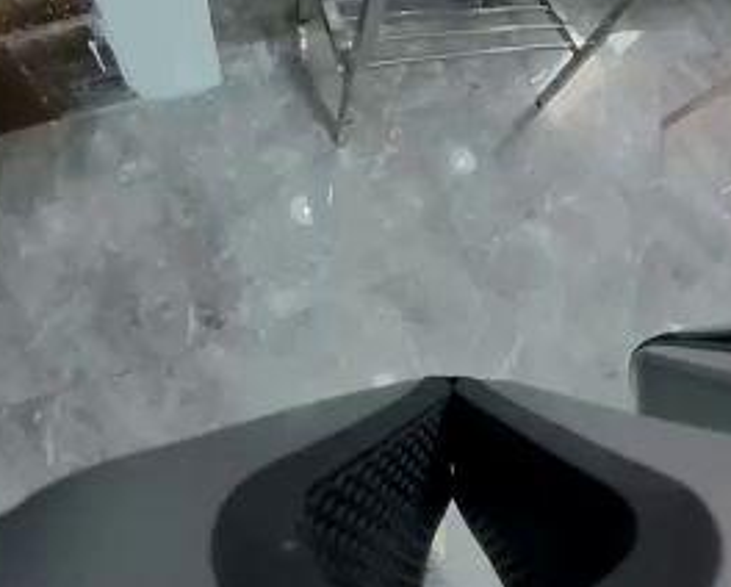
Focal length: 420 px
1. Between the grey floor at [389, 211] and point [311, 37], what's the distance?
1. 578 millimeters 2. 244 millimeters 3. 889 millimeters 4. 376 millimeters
1
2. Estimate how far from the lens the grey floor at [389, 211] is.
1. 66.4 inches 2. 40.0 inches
2
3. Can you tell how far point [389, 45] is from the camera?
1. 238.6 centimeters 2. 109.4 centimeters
2
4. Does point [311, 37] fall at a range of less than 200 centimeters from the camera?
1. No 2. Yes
2
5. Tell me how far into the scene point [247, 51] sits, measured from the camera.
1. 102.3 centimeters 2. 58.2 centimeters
1
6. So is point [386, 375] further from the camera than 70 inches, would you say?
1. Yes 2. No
2
